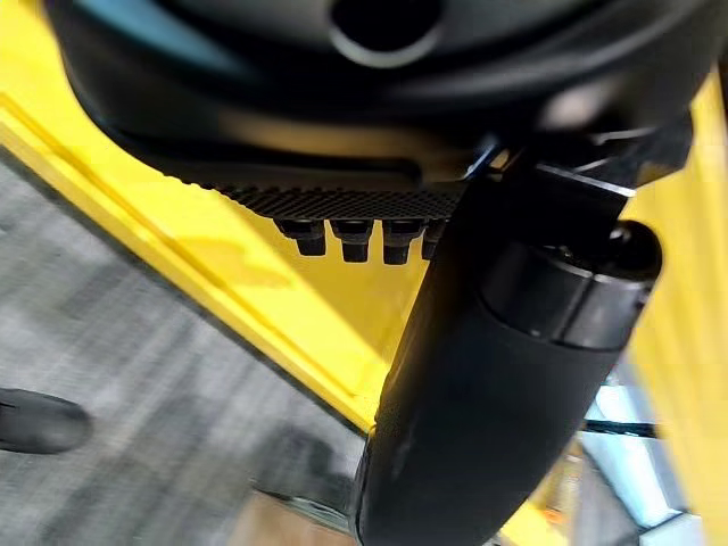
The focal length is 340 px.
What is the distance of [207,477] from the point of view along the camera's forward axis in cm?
54.6

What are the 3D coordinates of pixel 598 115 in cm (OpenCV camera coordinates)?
(3.0, -2.3, 4.7)

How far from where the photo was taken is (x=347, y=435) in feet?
2.44

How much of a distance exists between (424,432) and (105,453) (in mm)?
584

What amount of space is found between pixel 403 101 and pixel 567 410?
0.181ft

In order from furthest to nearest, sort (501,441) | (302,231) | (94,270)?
1. (94,270)
2. (302,231)
3. (501,441)

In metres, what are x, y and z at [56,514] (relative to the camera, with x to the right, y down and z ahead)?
(-0.407, 0.287, 0.421)

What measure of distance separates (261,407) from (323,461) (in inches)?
7.29

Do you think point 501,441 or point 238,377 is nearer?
point 501,441

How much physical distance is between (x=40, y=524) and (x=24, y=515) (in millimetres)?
22

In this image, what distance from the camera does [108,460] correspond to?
0.47m

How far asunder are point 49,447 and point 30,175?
34.7 centimetres

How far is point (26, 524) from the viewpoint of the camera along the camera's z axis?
399 millimetres

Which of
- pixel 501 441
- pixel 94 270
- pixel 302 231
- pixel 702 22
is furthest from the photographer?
pixel 94 270

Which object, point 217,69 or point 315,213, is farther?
point 315,213

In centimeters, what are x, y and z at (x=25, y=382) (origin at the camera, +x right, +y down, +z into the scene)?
(-43.6, 11.8, 41.6)

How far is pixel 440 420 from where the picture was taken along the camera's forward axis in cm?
6.5

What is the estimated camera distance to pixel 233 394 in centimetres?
58.9

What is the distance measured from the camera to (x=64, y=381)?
443mm

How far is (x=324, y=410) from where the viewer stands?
28.15 inches

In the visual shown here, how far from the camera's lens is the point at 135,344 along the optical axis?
0.50m

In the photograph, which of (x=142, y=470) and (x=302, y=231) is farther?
(x=142, y=470)
